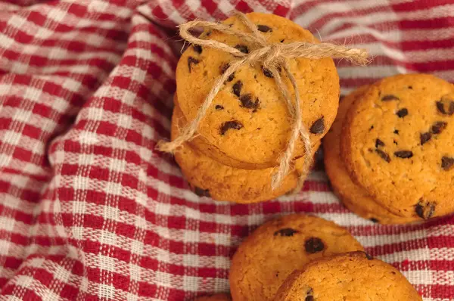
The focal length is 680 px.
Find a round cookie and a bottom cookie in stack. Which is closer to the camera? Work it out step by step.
Round cookie: pixel (255, 96), depth: about 24.0 cm
Bottom cookie in stack: pixel (228, 176), depth: about 27.9 cm
Comparison: 24.0 < 27.9
Answer: round cookie
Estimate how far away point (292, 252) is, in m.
0.280
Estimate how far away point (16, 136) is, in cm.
30.7
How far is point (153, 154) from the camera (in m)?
0.299
